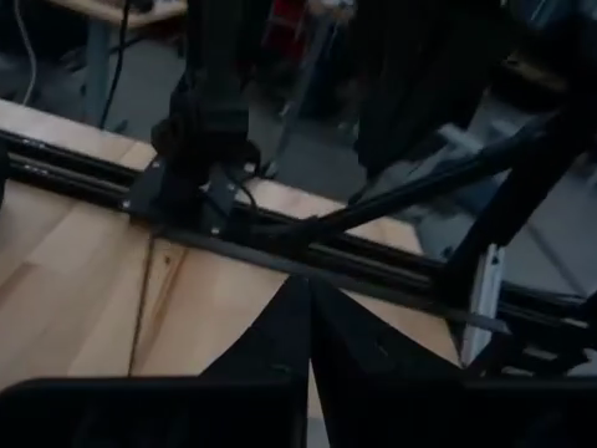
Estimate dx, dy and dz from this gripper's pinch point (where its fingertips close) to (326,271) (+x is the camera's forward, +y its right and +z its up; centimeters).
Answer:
(39.7, 3.1, -4.0)

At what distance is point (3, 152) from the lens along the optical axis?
35.3 cm

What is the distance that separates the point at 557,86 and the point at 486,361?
1.074 feet

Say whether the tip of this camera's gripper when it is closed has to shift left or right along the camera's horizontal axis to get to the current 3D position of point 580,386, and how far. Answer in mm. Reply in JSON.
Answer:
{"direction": "right", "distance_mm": 22}

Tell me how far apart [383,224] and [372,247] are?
99 millimetres

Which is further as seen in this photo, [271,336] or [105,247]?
[105,247]

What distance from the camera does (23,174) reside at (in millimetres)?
443

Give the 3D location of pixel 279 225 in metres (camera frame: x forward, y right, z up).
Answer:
(0.498, -0.025, -0.003)

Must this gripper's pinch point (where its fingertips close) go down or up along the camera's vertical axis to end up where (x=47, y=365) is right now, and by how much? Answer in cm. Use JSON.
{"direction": "down", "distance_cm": 8.8}

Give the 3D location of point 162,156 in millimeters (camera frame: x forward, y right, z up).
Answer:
(427, -148, 73)

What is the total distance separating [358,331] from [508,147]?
0.402 metres

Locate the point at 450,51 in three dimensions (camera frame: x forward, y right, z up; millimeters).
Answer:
(183, 67, 76)

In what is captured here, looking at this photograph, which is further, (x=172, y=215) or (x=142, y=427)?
(x=172, y=215)

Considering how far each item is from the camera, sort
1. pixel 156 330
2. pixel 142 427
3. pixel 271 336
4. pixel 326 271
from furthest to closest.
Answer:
pixel 326 271, pixel 156 330, pixel 271 336, pixel 142 427

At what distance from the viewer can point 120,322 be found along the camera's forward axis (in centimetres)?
34.7

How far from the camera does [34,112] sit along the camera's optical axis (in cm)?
57.4

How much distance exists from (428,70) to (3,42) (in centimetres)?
297.7

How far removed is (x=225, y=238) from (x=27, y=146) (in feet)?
0.902

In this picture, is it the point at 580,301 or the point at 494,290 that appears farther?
the point at 580,301

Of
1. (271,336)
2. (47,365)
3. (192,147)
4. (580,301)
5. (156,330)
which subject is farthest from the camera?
(580,301)

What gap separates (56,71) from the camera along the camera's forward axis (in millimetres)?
2336

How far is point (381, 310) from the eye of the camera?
48.8cm

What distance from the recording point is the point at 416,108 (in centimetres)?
19.0

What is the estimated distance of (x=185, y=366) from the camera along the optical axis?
0.336 metres

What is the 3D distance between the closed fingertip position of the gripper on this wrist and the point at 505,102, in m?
0.181

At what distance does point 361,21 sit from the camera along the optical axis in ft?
0.633

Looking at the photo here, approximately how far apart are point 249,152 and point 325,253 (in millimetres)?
159
